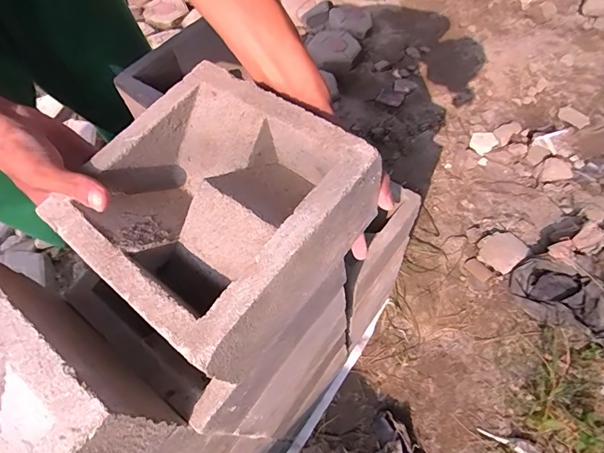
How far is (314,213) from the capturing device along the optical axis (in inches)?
11.16

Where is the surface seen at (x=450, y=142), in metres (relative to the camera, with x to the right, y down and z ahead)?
(0.503, -0.286, 1.338)

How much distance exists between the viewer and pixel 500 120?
139.0 cm

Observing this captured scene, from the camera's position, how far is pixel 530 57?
5.075 ft

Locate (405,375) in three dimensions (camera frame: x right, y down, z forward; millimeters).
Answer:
(233, 336, 891)

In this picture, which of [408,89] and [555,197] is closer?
[555,197]

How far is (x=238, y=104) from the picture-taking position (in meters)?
0.35

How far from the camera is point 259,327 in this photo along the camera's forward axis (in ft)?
0.96

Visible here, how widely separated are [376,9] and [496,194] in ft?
3.65

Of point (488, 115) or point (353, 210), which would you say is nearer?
point (353, 210)

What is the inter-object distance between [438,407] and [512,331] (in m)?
0.25

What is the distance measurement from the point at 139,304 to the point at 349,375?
727 millimetres

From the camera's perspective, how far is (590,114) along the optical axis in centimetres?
137.4

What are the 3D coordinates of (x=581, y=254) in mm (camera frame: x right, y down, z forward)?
(679, 67, 960)

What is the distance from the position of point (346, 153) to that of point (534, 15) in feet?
6.03

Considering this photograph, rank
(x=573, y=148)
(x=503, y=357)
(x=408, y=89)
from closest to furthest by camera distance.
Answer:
1. (x=503, y=357)
2. (x=573, y=148)
3. (x=408, y=89)

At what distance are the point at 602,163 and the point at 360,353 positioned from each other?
1.05 metres

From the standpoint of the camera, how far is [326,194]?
288 millimetres

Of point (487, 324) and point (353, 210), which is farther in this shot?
point (487, 324)

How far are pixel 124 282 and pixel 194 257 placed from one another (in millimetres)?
60

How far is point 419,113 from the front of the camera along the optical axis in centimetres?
144.3

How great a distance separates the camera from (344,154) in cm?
30.3

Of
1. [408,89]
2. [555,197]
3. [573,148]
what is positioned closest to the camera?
[555,197]
